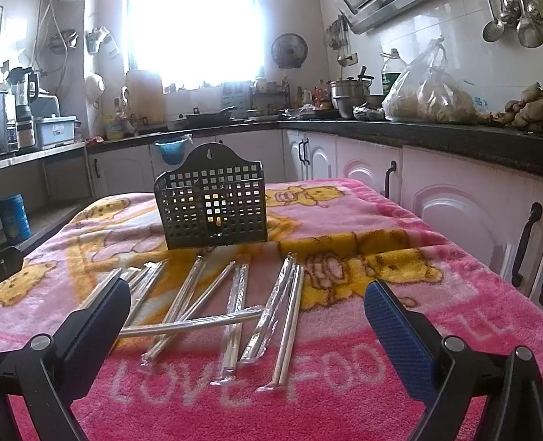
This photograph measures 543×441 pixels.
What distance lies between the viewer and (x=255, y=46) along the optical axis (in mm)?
2066

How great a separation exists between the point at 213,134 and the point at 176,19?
1.267 metres

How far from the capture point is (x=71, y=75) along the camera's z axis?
1.523m

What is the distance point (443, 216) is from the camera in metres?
0.481

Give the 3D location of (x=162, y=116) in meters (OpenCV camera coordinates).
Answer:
(-0.837, -0.800, 2.016)

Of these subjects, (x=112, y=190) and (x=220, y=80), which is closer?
(x=112, y=190)

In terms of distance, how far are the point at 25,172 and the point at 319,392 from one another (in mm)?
1938

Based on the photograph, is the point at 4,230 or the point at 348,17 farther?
the point at 348,17

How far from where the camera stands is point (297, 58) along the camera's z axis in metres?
2.038

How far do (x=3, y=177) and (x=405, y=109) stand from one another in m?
1.869

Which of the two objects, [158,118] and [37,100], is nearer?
[37,100]

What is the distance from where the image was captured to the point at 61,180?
1.528 metres

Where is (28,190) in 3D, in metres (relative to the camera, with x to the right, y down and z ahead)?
(-1.496, -0.161, 1.311)

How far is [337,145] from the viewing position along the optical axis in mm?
957

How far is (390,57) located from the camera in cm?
112.8

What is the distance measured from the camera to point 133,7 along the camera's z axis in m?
1.782

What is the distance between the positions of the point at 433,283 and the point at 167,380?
308 mm

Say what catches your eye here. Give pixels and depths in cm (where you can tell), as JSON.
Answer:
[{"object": "bright window", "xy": [189, 15]}, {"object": "dark counter", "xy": [461, 135], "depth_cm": 37.5}]
